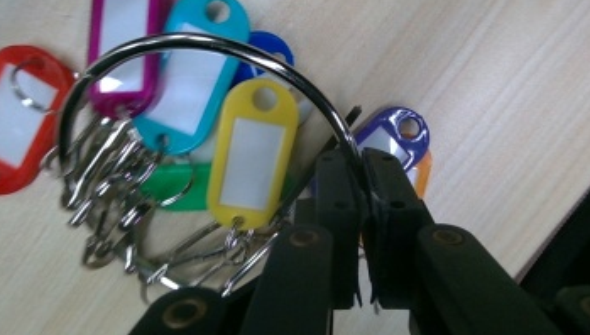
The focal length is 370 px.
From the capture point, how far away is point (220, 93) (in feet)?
0.344

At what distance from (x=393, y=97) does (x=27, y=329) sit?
149mm

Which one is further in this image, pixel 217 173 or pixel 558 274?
pixel 558 274

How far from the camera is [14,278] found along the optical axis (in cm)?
12.7

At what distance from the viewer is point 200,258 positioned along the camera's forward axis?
13.4 centimetres

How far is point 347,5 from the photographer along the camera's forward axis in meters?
0.116

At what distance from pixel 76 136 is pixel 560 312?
0.409 ft

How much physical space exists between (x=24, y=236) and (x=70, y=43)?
6.4 cm

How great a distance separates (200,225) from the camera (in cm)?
13.1

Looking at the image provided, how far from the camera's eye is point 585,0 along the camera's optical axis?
12.6 cm

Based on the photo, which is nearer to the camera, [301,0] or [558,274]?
[301,0]

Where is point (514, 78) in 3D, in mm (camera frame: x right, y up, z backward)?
(83, 33, -131)

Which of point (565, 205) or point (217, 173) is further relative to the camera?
point (565, 205)

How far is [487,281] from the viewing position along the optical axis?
5.7 cm

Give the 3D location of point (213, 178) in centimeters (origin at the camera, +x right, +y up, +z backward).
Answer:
(-2.4, -0.3, -11.1)

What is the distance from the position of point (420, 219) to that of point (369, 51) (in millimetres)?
67

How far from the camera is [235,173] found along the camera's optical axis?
0.365ft
